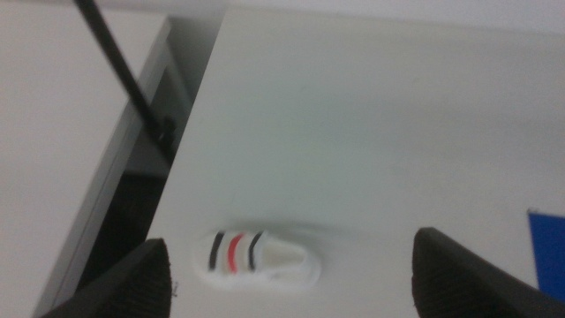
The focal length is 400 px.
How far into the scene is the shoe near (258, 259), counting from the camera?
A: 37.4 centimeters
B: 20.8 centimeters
A
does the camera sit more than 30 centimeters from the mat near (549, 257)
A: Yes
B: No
A
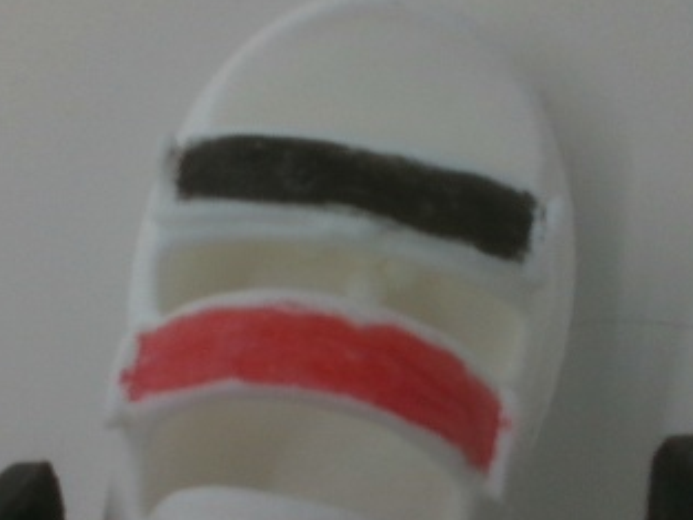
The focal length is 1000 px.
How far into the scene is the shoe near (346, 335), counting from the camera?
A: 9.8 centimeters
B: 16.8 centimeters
A
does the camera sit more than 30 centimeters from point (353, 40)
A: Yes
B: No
B
